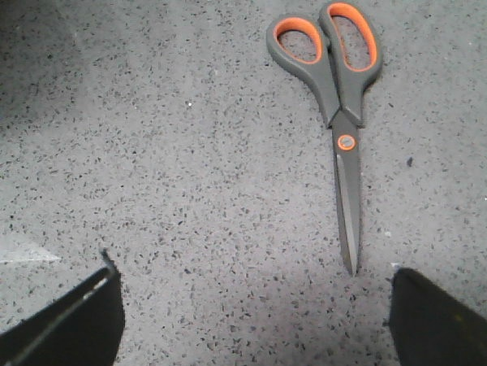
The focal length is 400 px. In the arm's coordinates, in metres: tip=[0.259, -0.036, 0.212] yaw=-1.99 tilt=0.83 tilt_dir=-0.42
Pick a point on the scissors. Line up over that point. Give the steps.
Scissors: at (338, 87)
Going straight down, the gripper lands at: (265, 336)
Gap right in the picture ≈ 0.053 m
Gap up in the picture ≈ 0.155 m
Picture right, in the arm's axes = (cos(yaw), sin(yaw)) = (cos(-1.99), sin(-1.99)) = (-0.407, -0.913)
Picture up, in the arm's axes = (-sin(yaw), cos(yaw)) = (0.913, -0.407)
Move = gap right · picture right + gap up · picture up = 0.053 · (-0.407, -0.913) + 0.155 · (0.913, -0.407) = (0.120, -0.111) m
Goal = tip + move = (0.259, -0.036) + (0.120, -0.111) = (0.379, -0.147) m
Distance to move = √(0.120² + (-0.111)²) = 0.163 m
Lined up before moving (within 0.02 m)? 0.163 ≥ 0.02, so no
